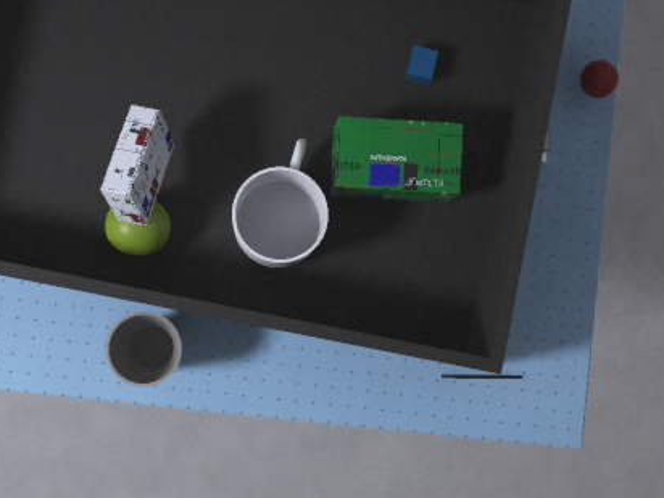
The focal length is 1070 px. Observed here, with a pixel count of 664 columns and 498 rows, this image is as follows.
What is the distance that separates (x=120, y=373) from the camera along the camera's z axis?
99.1 centimetres

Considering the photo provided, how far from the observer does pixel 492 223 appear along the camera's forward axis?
43.21 inches

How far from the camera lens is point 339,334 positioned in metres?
0.970

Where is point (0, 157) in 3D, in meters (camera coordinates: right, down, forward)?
(-0.331, -0.092, 1.075)

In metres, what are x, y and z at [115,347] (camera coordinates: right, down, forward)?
(-0.205, 0.093, 1.011)

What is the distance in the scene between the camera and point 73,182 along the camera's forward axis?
42.46 inches

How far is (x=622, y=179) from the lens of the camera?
2.069 m

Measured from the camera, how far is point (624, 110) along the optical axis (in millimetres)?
2079

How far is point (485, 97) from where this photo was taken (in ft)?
3.659

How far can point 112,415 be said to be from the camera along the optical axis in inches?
77.47

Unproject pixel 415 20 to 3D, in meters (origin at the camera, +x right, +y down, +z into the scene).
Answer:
(0.087, -0.238, 1.115)

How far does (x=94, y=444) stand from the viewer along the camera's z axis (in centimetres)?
196.2
